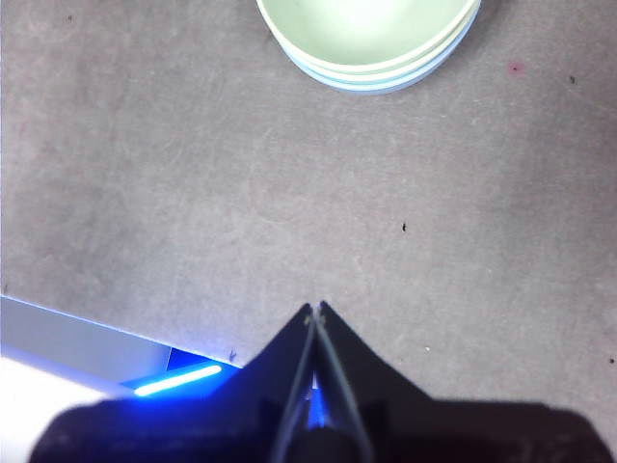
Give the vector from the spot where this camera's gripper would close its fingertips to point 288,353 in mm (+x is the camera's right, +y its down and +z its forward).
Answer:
(-6, 2, -37)

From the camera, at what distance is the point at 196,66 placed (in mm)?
357

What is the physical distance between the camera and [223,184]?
1.137 ft

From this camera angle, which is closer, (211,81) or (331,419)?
(331,419)

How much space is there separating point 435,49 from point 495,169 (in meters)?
0.098

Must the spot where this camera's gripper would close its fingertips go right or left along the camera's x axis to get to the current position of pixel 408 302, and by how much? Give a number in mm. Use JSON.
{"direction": "right", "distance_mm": 66}

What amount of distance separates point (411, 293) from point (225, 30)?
254mm

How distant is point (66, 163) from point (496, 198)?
352 millimetres

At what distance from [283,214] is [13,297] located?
25.8 cm

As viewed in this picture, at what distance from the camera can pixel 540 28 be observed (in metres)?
0.299

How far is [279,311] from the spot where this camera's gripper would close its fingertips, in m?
0.203

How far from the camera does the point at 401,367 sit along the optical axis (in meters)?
0.308

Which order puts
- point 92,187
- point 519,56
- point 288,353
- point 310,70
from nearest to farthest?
point 288,353 → point 310,70 → point 519,56 → point 92,187

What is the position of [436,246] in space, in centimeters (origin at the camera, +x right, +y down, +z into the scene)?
(8.5, 1.2, 30.8)

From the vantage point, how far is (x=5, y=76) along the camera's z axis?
15.71 inches

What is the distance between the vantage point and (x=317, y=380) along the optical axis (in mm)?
117

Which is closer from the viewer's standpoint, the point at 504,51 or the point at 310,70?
the point at 310,70

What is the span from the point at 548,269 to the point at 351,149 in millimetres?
158

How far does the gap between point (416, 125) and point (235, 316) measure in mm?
199

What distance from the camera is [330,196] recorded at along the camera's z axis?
1.073ft

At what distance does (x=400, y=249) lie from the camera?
1.027 feet

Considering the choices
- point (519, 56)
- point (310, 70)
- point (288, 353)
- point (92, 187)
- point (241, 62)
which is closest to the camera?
point (288, 353)

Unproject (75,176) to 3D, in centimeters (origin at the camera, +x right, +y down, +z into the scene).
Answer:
(-20.7, -4.6, 37.6)

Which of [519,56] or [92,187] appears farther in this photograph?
[92,187]

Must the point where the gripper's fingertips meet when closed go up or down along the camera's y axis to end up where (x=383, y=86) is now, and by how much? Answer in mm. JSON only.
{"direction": "up", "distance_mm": 116}

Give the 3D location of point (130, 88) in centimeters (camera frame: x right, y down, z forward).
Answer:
(-15.7, -12.0, 36.9)

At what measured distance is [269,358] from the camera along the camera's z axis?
0.094 metres
